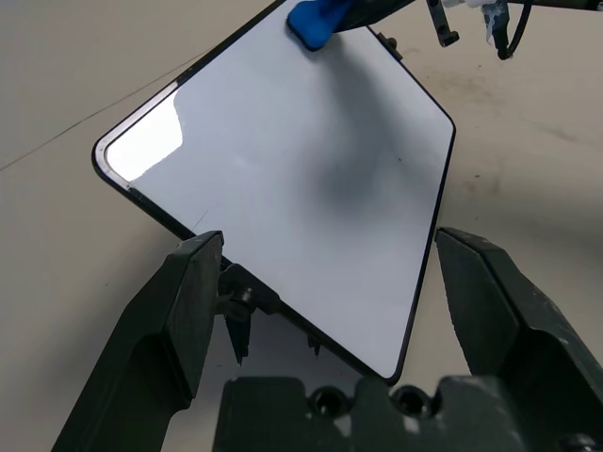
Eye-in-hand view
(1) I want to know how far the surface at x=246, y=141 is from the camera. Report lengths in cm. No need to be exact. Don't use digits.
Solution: Twenty-one centimetres
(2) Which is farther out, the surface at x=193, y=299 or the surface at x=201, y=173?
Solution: The surface at x=201, y=173
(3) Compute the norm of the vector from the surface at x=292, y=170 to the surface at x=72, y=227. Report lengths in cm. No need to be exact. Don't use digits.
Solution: Nineteen centimetres
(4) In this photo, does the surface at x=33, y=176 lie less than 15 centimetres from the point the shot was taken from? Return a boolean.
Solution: False
